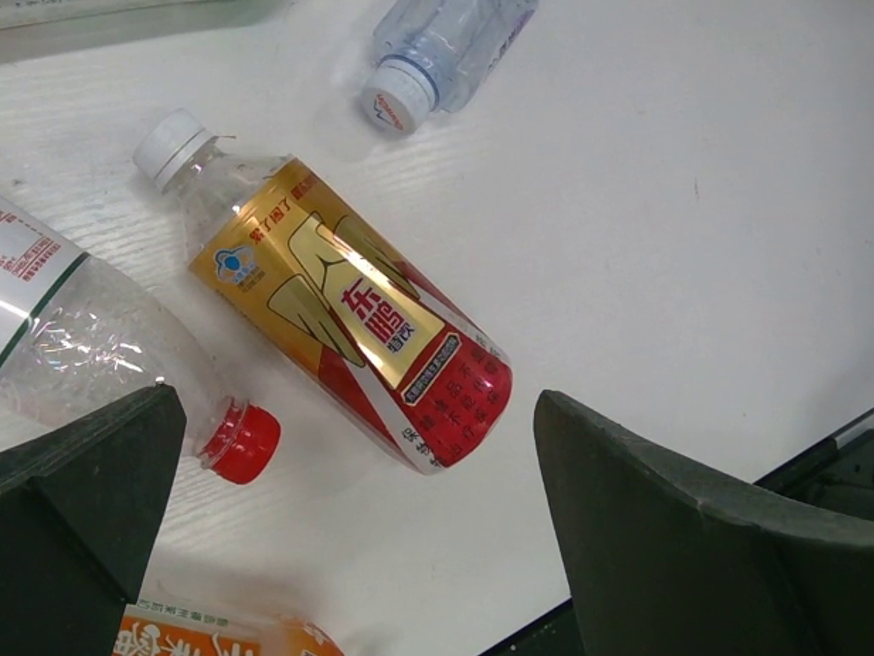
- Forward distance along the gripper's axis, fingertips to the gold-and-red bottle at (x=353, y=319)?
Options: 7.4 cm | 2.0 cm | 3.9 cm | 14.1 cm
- 7.4 cm
